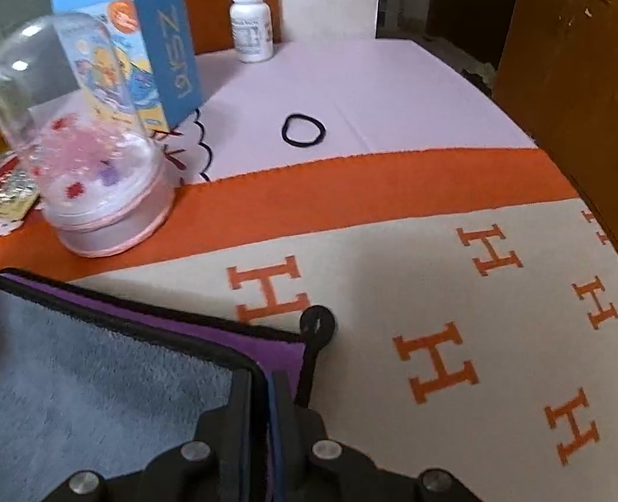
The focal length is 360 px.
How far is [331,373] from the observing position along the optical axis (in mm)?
196

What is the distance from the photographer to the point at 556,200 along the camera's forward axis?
30.0cm

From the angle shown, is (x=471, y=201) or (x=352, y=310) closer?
(x=352, y=310)

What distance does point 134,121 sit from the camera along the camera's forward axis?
0.675 feet

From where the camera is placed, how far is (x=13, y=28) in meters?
0.33

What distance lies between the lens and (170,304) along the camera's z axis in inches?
8.47

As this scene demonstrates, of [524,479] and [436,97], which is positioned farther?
[436,97]

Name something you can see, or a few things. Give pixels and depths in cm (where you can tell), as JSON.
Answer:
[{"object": "thin purple strip", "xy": [197, 327]}, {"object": "hair tie", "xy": [304, 130]}, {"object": "white pill bottle", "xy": [251, 25], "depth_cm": 38.5}]

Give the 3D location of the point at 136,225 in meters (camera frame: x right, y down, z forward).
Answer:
(-0.121, -0.020, 0.235)

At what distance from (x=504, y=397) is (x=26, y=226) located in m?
0.41

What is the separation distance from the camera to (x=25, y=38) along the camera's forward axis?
123 millimetres

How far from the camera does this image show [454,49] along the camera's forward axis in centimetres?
240.9

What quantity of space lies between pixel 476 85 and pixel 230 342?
7.516 ft

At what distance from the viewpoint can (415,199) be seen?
28.2cm

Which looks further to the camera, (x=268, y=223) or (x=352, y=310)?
(x=268, y=223)

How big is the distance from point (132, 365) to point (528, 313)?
0.26 m

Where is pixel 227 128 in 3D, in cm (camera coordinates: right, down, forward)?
(-7.7, -12.2, 33.3)

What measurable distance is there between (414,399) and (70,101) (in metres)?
0.26
